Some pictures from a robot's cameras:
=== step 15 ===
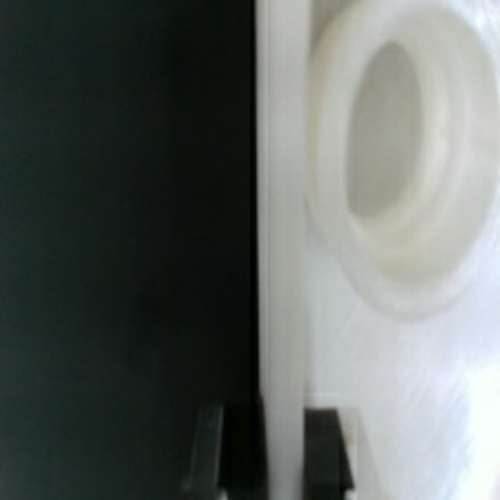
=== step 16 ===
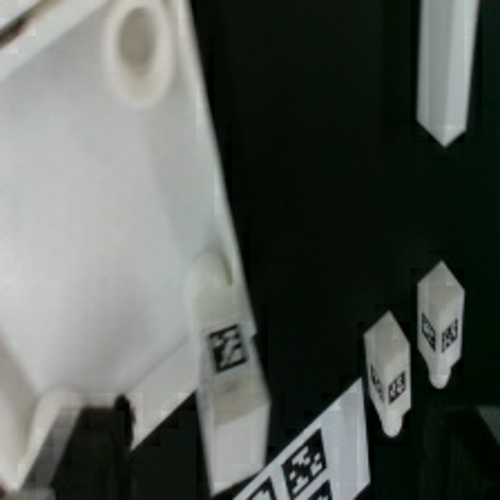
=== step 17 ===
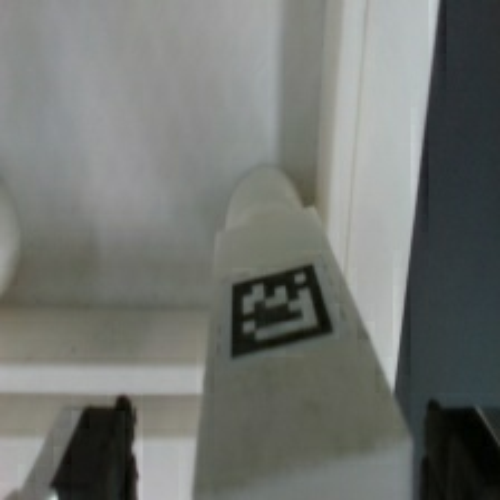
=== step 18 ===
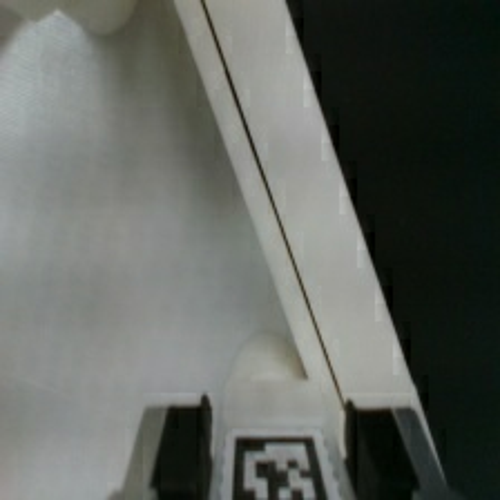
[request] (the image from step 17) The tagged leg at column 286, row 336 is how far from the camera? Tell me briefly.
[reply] It's about 0.074 m away.
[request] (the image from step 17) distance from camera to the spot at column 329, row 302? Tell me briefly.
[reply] The depth is 0.079 m.
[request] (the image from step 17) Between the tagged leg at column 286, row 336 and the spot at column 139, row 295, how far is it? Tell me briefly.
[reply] Somewhere around 0.092 m.
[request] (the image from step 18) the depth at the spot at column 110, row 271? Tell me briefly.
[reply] It's about 0.139 m away.
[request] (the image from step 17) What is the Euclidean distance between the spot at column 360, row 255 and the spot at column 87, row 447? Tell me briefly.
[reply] The distance is about 0.085 m.
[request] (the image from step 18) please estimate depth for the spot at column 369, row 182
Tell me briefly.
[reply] The depth is 0.135 m.
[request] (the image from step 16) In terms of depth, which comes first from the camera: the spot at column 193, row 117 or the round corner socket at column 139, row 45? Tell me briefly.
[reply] The round corner socket at column 139, row 45 sits closer.
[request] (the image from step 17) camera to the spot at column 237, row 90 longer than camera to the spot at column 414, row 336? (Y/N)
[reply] N
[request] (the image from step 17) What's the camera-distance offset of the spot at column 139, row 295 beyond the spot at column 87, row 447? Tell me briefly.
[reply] My estimate is 0.077 m.
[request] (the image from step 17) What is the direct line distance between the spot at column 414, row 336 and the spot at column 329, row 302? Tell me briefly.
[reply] 0.096 m or so.
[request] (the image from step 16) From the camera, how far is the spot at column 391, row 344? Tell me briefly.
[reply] The depth is 0.350 m.
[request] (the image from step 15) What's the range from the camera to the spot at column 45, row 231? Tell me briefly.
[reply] I'd estimate 0.087 m.
